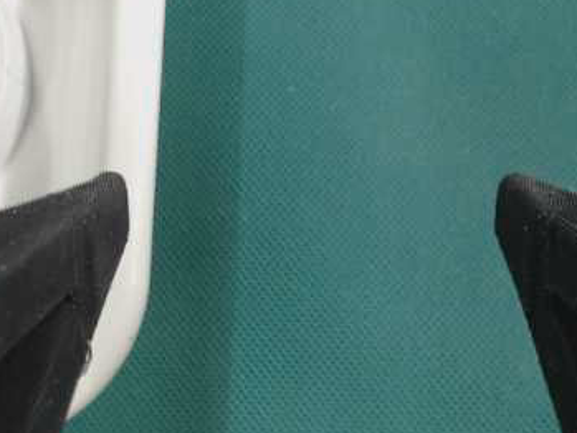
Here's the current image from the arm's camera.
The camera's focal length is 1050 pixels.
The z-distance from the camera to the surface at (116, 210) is six inches.
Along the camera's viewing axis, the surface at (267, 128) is nine inches out.
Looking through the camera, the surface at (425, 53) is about ten inches away.
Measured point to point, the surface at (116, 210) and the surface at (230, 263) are three inches apart.
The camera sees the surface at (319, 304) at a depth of nine inches.
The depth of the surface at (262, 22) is ten inches.
